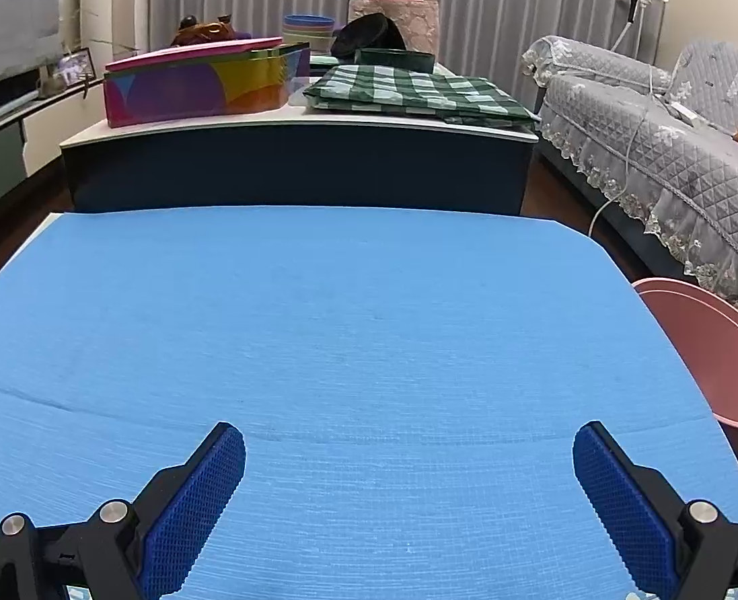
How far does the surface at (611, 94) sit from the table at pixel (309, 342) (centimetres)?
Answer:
137.6 centimetres
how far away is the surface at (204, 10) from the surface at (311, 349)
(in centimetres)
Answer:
232.6 centimetres
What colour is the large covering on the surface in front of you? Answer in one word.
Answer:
Blue
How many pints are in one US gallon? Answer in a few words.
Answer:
Eight pints.
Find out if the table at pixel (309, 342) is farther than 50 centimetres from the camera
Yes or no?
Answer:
no
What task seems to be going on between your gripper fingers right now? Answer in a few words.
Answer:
None yet; the gripper is open and empty.
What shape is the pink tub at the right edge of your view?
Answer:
It looks round, with a curved rim.
